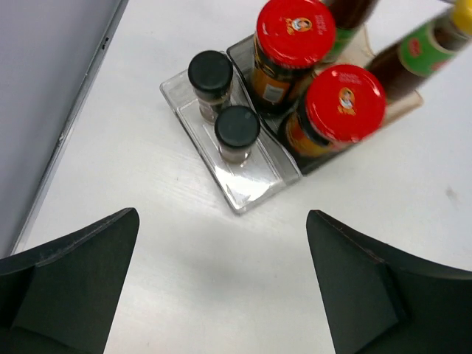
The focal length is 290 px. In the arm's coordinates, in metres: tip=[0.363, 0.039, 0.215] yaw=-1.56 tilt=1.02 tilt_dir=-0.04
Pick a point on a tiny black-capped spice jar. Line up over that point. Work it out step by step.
Tiny black-capped spice jar: pixel (210, 68)
Going straight down, the gripper lands at: (216, 218)
Error right in the picture: about -0.008 m
Error up in the picture: about 0.132 m
Picture right, in the arm's axes = (cos(yaw), sin(yaw)) = (cos(-1.56), sin(-1.56)) = (0.011, -1.000)
Picture up, in the arm's axes = (-sin(yaw), cos(yaw)) = (1.000, 0.011)
Move = error right * picture right + error up * picture up = -0.008 * (0.011, -1.000) + 0.132 * (1.000, 0.011) = (0.132, 0.009) m
New position = tip + move = (0.363, 0.039) + (0.132, 0.009) = (0.495, 0.048) m
Distance to move = sqrt(0.132^2 + 0.009^2) = 0.132 m
Lined up to begin with (within 0.02 m)? 0.132 >= 0.02, so no
